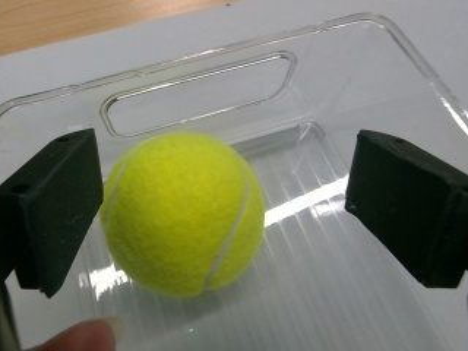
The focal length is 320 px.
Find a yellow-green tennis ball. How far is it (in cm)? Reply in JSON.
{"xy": [183, 212], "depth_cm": 11.1}
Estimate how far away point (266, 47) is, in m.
0.127
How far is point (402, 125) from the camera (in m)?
0.195
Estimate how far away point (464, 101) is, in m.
0.204
